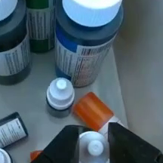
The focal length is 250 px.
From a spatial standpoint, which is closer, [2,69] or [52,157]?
[52,157]

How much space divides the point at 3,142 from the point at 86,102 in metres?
0.06

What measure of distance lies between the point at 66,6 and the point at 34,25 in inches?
2.01

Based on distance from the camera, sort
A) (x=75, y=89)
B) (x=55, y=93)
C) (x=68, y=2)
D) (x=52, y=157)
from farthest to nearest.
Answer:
(x=75, y=89)
(x=55, y=93)
(x=68, y=2)
(x=52, y=157)

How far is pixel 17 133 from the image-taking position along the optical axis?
0.16 m

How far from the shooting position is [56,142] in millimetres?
84

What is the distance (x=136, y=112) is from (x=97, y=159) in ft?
0.25

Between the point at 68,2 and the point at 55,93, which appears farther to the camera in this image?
the point at 55,93

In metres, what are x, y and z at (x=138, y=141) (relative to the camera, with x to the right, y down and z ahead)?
(0.020, 0.021, 0.086)

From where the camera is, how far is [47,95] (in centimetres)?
15.2

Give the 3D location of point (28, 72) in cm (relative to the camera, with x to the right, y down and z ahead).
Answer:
(-4.0, -0.7, 18.6)

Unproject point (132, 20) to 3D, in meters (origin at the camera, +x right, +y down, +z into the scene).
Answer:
(0.034, -0.041, 0.169)

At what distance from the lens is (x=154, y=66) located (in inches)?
5.81

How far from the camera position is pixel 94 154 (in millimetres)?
100

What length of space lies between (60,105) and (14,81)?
0.160 ft

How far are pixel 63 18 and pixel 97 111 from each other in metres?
0.07

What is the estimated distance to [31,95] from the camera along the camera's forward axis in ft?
0.60

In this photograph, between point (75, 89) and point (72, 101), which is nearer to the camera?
point (72, 101)

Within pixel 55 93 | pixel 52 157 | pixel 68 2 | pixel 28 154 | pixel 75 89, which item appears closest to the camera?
pixel 52 157

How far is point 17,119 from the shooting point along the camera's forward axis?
0.516ft

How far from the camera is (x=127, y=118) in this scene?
0.607 ft

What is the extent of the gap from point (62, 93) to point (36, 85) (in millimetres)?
51

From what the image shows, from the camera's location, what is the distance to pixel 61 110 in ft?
0.53
